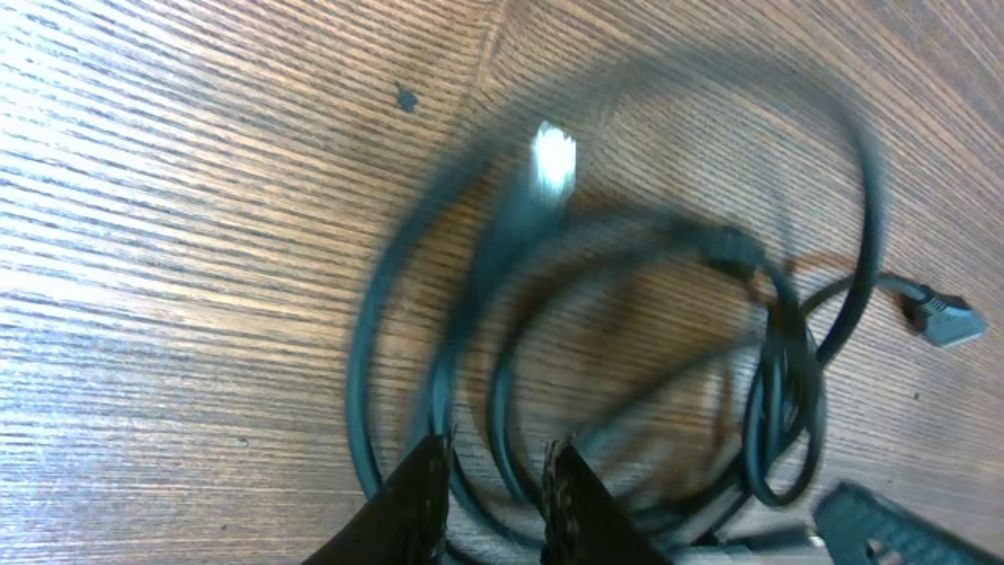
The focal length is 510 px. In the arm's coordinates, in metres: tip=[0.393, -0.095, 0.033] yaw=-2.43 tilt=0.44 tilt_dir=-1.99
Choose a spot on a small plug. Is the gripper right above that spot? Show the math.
Small plug: pixel (943, 319)
Going straight down, the gripper lands at: (432, 367)
Offset right in the image ≈ 0.235 m
Offset up in the image ≈ -0.017 m, ignoring height (the point only appears above the landing spot because of the viewpoint)
Image right, in the arm's axes = (cos(yaw), sin(yaw)) = (cos(-2.43), sin(-2.43)) = (-0.757, -0.653)
Image up, in the arm's axes = (-sin(yaw), cos(yaw)) = (0.653, -0.757)
Move = offset right · image right + offset up · image up = 0.235 · (-0.757, -0.653) + (-0.017) · (0.653, -0.757) = (-0.189, -0.141) m
Target = tip + move = (0.393, -0.095) + (-0.189, -0.141) = (0.204, -0.236) m
Distance to move = √((-0.189)² + (-0.141)²) = 0.236 m
Lined up (within 0.02 m)? 0.236 ≥ 0.02, so no
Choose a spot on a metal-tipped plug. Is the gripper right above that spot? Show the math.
Metal-tipped plug: pixel (552, 149)
Going straight down, the gripper lands at: (432, 367)
Offset right in the image ≈ 0.033 m
Offset up in the image ≈ 0.056 m
Image right, in the arm's axes = (cos(yaw), sin(yaw)) = (cos(-2.43), sin(-2.43)) = (-0.757, -0.653)
Image up, in the arm's axes = (-sin(yaw), cos(yaw)) = (0.653, -0.757)
Move = offset right · image right + offset up · image up = 0.033 · (-0.757, -0.653) + 0.056 · (0.653, -0.757) = (0.012, -0.064) m
Target = tip + move = (0.393, -0.095) + (0.012, -0.064) = (0.405, -0.159) m
Distance to move = √(0.012² + (-0.064)²) = 0.065 m
Lined up (within 0.02 m)? 0.065 ≥ 0.02, so no
